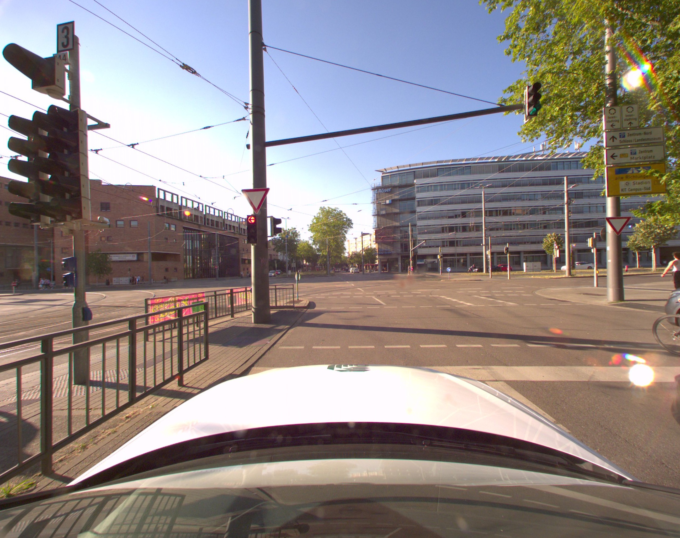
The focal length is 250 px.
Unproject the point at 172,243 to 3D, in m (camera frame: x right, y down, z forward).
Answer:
(-39.18, -5.45, 57.85)

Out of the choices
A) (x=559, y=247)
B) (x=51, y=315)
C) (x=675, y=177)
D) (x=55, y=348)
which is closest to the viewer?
(x=55, y=348)

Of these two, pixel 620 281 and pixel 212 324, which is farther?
pixel 620 281

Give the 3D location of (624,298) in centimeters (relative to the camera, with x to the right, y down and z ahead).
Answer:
(1179, 127, 1073)

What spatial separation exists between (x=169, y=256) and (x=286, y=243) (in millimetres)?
27032

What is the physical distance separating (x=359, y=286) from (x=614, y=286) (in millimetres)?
16482

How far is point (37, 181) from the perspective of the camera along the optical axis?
338 cm

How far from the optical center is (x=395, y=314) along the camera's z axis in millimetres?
8539

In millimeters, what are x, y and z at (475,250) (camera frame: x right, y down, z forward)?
(29888, -3895, 57997)

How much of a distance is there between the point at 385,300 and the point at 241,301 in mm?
6384

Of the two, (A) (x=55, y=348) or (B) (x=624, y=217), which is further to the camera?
(B) (x=624, y=217)

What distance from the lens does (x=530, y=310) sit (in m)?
8.82

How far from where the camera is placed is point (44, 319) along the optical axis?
9.91 m

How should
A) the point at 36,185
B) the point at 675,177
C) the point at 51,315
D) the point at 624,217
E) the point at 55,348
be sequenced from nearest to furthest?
the point at 36,185 → the point at 55,348 → the point at 675,177 → the point at 624,217 → the point at 51,315

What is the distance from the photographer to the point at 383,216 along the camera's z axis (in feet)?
211

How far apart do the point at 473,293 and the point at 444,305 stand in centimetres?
559

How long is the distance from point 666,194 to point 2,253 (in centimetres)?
9240

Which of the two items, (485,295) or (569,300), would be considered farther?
(485,295)

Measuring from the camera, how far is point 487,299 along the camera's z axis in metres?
11.9

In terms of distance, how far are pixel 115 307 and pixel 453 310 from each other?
16.0 meters

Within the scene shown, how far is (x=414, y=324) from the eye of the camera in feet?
23.0

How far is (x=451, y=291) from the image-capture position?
632 inches

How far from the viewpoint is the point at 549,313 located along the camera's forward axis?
8222 millimetres
